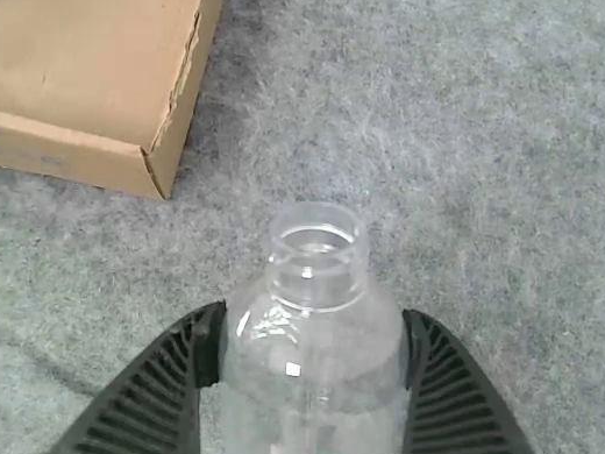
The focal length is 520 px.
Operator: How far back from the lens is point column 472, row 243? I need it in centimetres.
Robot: Approximately 22.7 centimetres.
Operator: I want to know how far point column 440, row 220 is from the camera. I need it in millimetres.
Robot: Approximately 229 millimetres.
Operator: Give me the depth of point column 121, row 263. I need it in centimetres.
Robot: Approximately 21.3 centimetres.
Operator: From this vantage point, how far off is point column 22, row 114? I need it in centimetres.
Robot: Approximately 22.6 centimetres.
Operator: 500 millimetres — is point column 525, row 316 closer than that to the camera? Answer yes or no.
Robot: Yes.
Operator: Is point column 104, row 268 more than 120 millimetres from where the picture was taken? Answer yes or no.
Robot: Yes.
